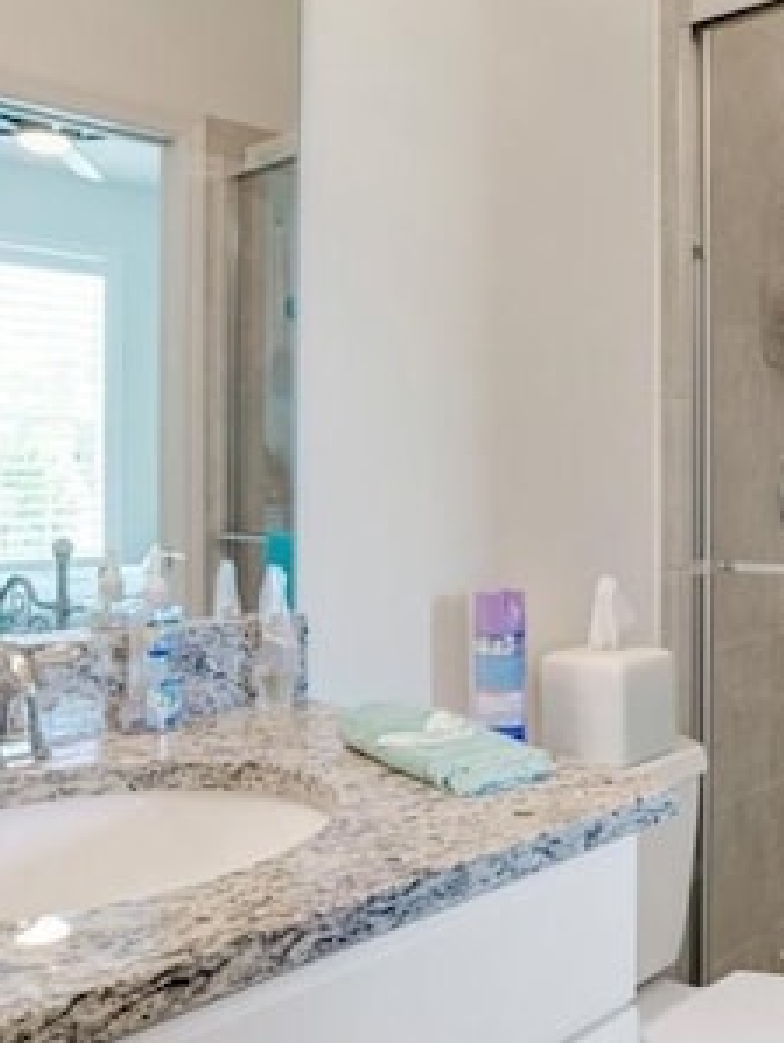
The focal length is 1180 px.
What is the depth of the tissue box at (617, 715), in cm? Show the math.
Edges: (538, 706), (678, 706)
Physical span ≈ 19.4 cm
Span in the image = 678 - 538 = 140 px
Distance = focal length · physical span / span in the image = 1180 · 19.4 / 140 = 163.5 cm
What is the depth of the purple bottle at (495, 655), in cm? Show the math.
Edges: (499, 588), (498, 730)
Physical span ≈ 19.1 cm
Span in the image = √((499 - 498)² + (730 - 588)²) = 142 px
Distance = focal length · physical span / span in the image = 1180 · 19.1 / 142 = 158.7 cm
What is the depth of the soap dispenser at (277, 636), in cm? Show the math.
Edges: (278, 566), (274, 707)
Physical span ≈ 15.9 cm
Span in the image = √((278 - 274)² + (707 - 566)²) = 141 px
Distance = focal length · physical span / span in the image = 1180 · 15.9 / 141 = 133.1 cm
